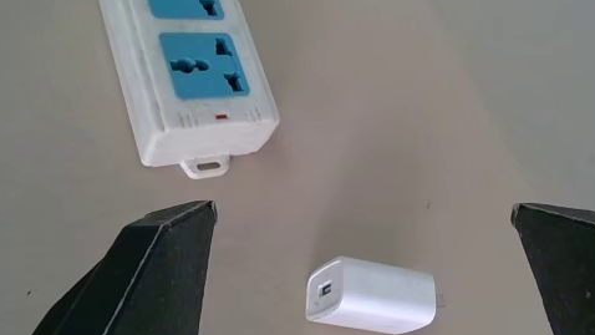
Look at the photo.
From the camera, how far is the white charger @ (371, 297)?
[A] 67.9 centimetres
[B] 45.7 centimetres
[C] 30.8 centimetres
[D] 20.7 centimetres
D
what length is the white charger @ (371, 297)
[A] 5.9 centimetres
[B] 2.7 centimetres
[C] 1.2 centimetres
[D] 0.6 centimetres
A
